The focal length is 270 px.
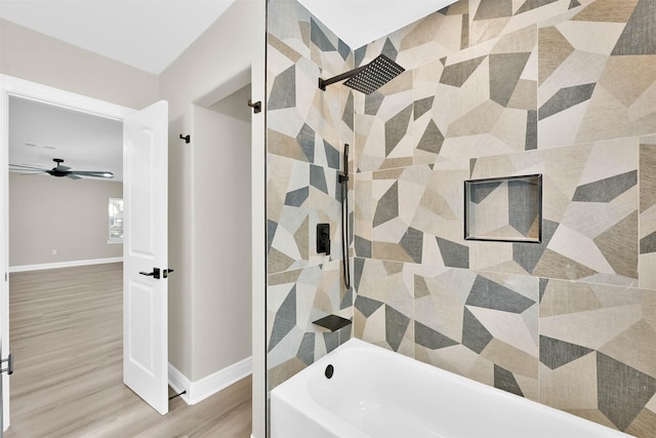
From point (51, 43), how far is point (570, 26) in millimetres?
2883

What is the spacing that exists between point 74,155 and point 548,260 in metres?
6.14

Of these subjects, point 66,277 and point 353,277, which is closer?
point 353,277

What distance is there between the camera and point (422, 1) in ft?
5.16

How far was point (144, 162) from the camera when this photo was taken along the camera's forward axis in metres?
1.99

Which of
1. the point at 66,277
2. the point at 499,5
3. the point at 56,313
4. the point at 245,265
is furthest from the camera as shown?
the point at 66,277

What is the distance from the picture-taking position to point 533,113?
4.39 ft

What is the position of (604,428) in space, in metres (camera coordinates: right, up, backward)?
(1.19, -0.90, -1.15)

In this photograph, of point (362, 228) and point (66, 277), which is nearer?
point (362, 228)

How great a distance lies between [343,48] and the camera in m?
1.97

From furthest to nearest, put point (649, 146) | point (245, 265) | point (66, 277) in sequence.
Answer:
point (66, 277), point (245, 265), point (649, 146)

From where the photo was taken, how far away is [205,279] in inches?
81.1

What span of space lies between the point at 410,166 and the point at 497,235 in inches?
25.2

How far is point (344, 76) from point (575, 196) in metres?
1.32

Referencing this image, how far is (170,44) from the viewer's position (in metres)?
1.85

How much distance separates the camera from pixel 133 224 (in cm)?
207

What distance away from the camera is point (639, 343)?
1.12 m

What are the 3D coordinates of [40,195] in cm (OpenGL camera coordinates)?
(-676, 55, -628)

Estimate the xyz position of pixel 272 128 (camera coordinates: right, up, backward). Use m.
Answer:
(-0.31, 0.50, -1.49)

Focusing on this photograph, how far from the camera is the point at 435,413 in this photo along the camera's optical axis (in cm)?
152

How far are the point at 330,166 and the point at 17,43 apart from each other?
1.96 m

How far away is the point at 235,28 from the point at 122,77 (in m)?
0.98
